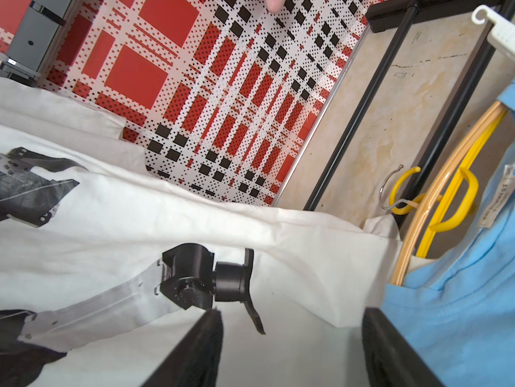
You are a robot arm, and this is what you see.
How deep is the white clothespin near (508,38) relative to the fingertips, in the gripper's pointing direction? Around 15.5 centimetres forward.
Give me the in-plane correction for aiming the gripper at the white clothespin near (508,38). About 17.0 centimetres right and 9.6 centimetres up.
